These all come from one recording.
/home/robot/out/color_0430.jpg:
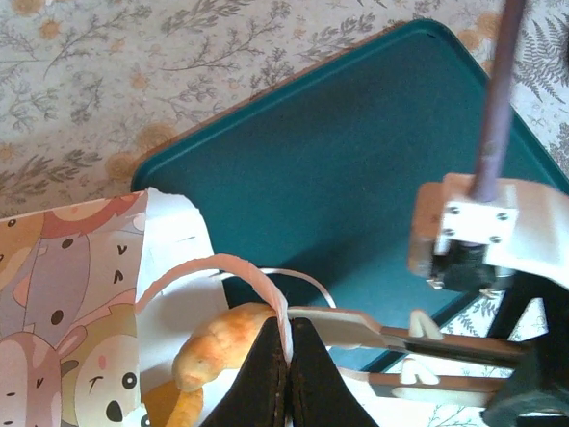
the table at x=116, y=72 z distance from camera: 36 centimetres
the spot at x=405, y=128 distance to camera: 38 centimetres
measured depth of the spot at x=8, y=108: 34 centimetres
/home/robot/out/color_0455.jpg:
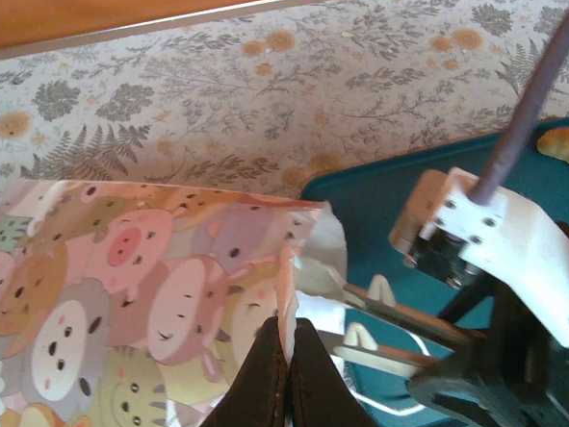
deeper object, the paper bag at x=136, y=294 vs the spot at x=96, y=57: the spot at x=96, y=57
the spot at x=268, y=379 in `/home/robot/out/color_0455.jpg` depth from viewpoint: 6 centimetres
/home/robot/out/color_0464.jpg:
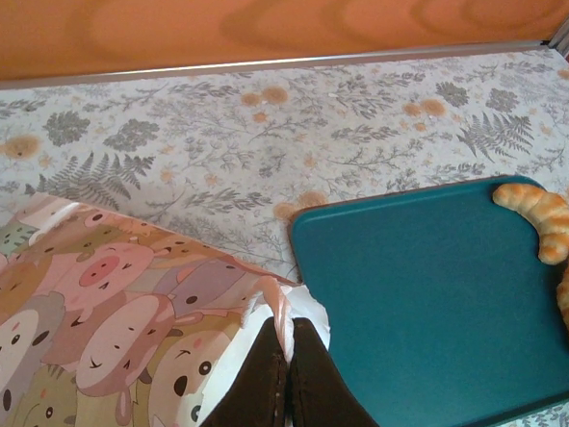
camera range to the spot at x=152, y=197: 46 centimetres
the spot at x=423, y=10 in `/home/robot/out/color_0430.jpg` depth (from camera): 43 centimetres
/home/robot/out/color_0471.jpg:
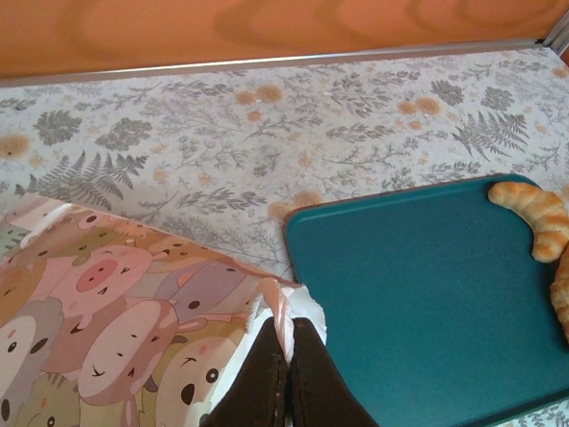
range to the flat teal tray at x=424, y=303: 43 centimetres
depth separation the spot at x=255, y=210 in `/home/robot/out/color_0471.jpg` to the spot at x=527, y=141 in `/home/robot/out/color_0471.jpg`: 13 centimetres
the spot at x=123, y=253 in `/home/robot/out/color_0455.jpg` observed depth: 25 centimetres
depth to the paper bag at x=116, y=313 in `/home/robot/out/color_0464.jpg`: 23 centimetres
